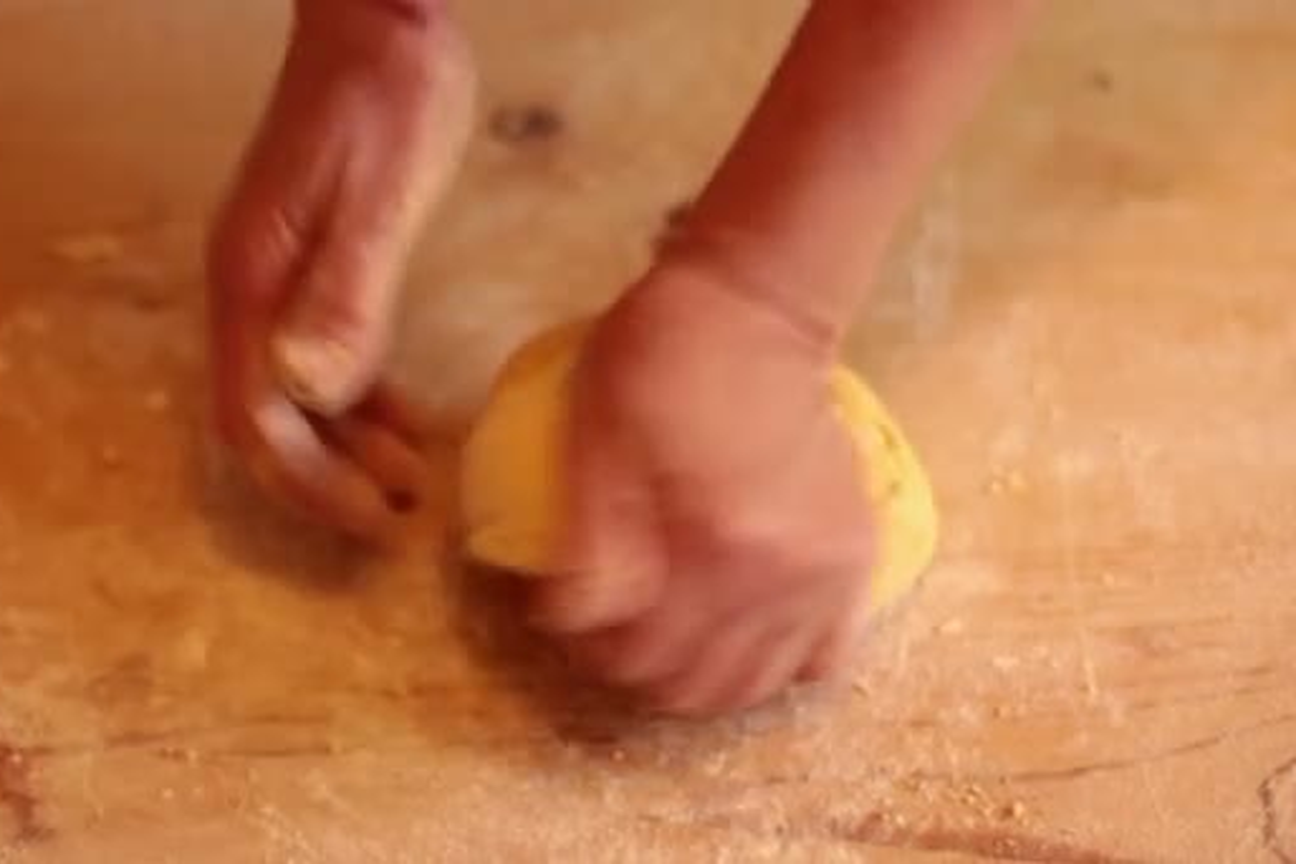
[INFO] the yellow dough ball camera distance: 1.092m
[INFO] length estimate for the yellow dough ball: 0.140m
